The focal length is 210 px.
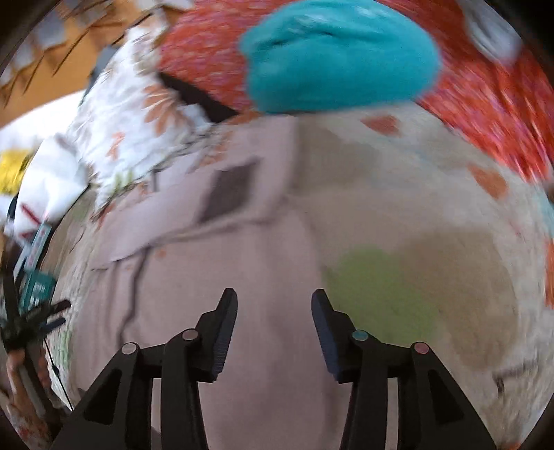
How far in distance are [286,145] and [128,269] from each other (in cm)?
29.4

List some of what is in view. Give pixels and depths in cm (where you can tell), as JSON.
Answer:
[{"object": "rolled teal cloth", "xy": [339, 55]}, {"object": "dark label", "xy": [230, 189], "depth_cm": 24.7}]

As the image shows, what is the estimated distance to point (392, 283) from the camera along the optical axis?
13.2 cm

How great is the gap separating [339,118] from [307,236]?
0.702ft

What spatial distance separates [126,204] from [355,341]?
0.54 m

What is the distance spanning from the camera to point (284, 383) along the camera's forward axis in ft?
0.38

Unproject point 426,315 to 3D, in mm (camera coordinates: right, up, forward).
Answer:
(102, -52, 107)

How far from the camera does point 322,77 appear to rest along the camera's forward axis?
24.3cm

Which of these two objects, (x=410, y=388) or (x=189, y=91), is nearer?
(x=410, y=388)

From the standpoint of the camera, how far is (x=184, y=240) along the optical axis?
0.755 ft

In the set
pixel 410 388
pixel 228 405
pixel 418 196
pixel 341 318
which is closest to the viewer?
pixel 410 388

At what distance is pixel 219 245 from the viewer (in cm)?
20.4

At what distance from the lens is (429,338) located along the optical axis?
0.320 feet

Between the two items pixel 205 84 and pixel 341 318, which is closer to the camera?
pixel 341 318

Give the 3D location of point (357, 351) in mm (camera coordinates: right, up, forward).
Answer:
(32, -43, 68)

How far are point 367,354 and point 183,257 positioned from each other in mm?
201

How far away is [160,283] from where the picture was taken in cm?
20.8

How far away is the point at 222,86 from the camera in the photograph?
0.42m
